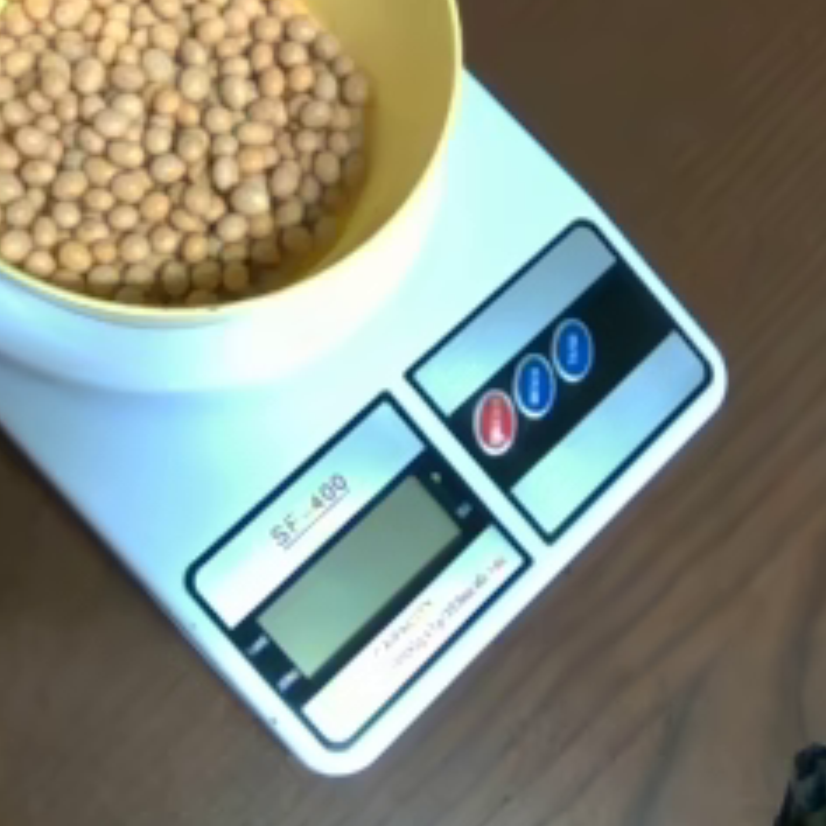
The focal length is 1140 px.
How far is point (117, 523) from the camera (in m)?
0.259
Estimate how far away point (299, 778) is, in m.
0.272
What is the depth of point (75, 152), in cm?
24.9
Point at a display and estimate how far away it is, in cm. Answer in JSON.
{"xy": [362, 572], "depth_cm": 26.8}
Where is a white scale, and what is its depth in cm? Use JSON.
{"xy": [355, 481], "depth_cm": 27.1}
